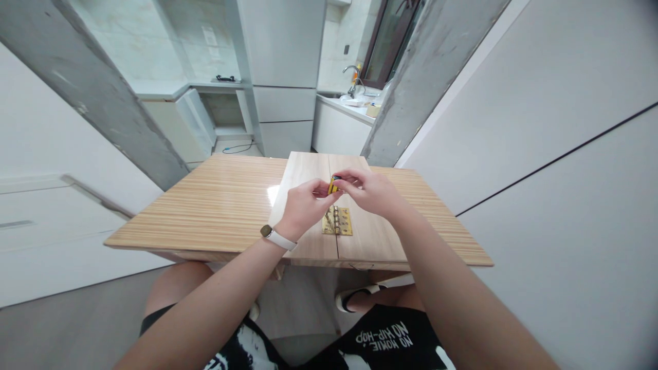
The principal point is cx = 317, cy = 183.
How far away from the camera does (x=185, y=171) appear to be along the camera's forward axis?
0.66 m

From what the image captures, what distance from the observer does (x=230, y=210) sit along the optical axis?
432 millimetres

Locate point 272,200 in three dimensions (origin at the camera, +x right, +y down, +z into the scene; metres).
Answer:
(-0.133, 0.067, 0.471)

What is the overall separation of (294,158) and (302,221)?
46.0 cm

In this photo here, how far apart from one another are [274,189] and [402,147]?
62.3 centimetres

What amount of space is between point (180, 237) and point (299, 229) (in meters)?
0.31

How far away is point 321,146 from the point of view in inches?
70.36

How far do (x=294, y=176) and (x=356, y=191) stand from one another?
1.107 ft

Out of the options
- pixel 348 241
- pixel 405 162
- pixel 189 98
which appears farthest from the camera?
pixel 189 98

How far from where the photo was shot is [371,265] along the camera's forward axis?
1.456 ft

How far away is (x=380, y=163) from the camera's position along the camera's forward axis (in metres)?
0.90

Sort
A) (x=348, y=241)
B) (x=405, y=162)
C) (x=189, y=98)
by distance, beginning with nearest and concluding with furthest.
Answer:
(x=348, y=241), (x=405, y=162), (x=189, y=98)

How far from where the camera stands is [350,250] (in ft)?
1.17

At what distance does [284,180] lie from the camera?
539 millimetres

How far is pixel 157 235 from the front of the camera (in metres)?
0.37

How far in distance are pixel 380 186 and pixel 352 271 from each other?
3.346 ft

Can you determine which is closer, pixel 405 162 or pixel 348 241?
pixel 348 241

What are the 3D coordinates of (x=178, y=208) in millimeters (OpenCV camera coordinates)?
(-373, 90, 426)

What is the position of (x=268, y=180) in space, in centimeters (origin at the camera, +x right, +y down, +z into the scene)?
(-16.4, -1.1, 53.2)

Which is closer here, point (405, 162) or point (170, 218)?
point (170, 218)

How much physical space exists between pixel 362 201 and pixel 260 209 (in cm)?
30.0

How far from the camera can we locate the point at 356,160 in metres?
0.70
